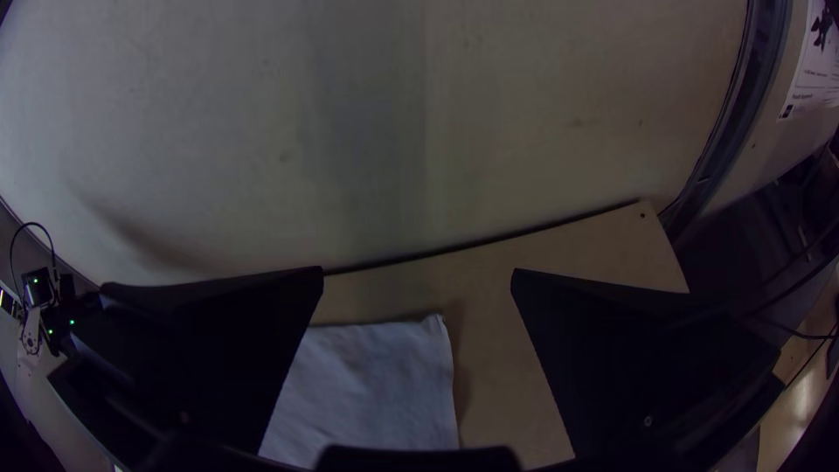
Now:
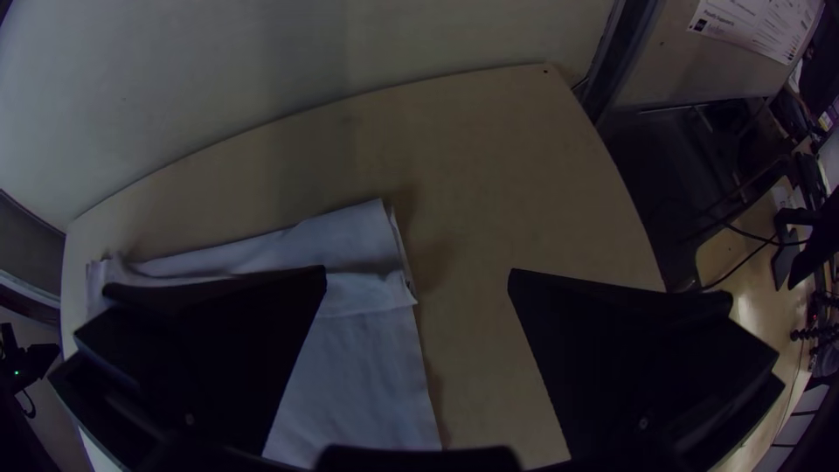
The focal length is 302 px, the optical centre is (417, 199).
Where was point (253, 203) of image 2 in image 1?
[320, 370]
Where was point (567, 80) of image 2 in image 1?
[658, 209]
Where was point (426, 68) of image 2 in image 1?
[512, 224]
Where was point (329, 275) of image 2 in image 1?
hidden
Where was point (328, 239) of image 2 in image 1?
[402, 431]
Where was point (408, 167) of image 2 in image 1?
[490, 358]
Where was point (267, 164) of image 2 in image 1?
[335, 330]
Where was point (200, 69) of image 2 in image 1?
[248, 222]
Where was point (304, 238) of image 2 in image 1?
[377, 426]
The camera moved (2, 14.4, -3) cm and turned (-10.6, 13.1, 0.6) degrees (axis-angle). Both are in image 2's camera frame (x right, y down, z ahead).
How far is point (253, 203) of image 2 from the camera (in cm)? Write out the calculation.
Same point in image 1: (320, 370)
Lens distortion: too large to triangulate
Depth ≈ 33.1 cm
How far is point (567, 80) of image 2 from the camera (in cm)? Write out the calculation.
Same point in image 1: (658, 209)
Lens distortion: too large to triangulate
Depth ≈ 45.6 cm
